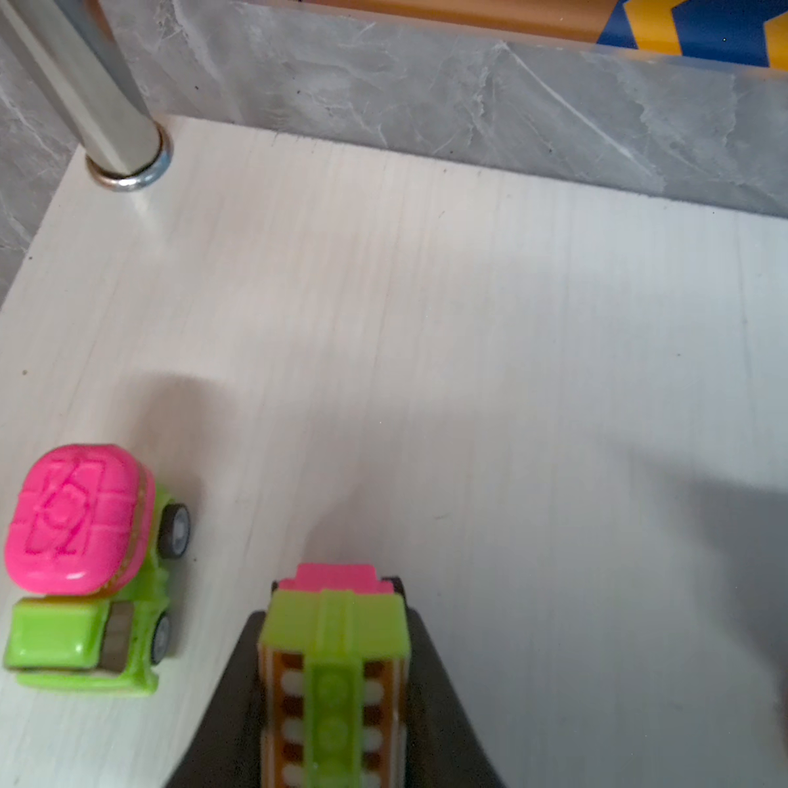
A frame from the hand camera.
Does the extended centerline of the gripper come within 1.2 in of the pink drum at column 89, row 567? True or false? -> False.
